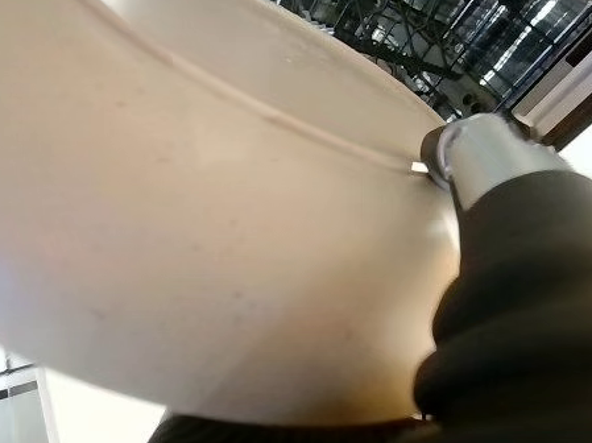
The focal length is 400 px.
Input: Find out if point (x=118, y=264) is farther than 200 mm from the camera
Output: No.
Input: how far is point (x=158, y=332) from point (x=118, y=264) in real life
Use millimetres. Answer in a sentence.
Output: Point (x=118, y=264) and point (x=158, y=332) are 14 mm apart.
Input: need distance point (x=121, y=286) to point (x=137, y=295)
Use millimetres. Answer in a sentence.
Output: The real-world distance between point (x=121, y=286) and point (x=137, y=295) is approximately 3 mm.
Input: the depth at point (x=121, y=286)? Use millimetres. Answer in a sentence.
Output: Relative to the camera, point (x=121, y=286) sits at a depth of 73 mm.
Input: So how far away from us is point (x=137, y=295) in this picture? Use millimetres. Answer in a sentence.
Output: The distance from the camera to point (x=137, y=295) comes out to 73 mm.
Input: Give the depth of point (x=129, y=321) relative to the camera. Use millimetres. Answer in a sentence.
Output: The depth at point (x=129, y=321) is 74 mm.
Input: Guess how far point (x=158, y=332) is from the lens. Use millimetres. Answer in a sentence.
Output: The range from the camera to point (x=158, y=332) is 74 mm.
